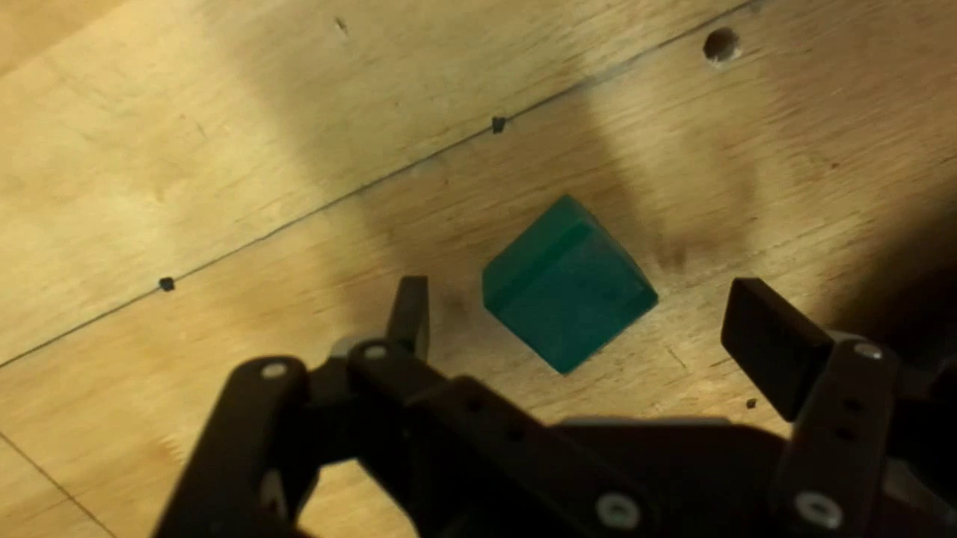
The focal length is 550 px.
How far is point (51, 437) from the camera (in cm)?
22.2
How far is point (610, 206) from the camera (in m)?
0.183
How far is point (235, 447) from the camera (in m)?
0.087
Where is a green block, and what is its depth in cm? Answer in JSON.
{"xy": [569, 291], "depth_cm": 15.5}
